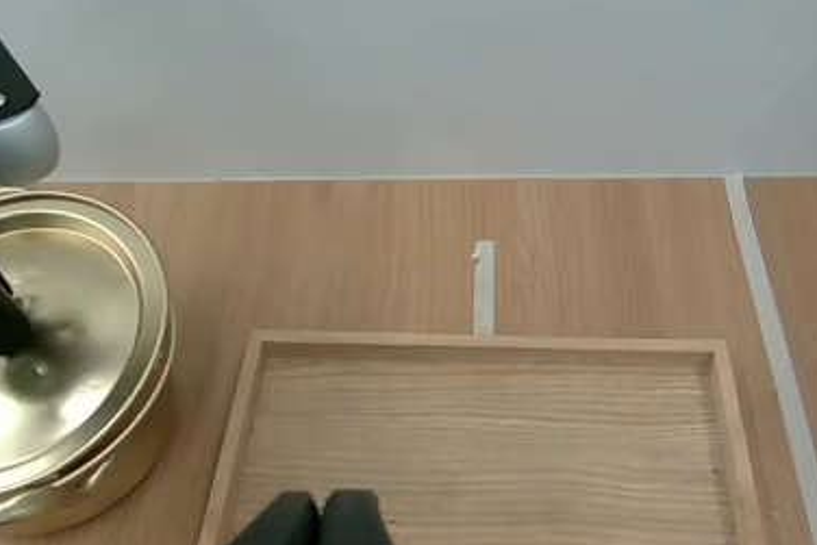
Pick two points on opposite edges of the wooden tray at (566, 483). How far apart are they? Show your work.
Physical size ~ 25.8 cm
Edge pixels: (213, 489), (756, 502)
Apparent size = sqrt((756 - 213)**2 + (502 - 489)**2) = 543 px
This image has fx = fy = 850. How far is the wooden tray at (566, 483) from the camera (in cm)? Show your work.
Depth = focal length * physical size / apparent size = 850 * 25.8 / 543 = 40.4 cm
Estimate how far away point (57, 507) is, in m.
0.377
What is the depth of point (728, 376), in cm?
43.3
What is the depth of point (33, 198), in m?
0.469
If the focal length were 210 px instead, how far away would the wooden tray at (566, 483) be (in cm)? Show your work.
Depth = focal length * physical size / apparent size = 210 * 25.8 / 543 = 10.0 cm
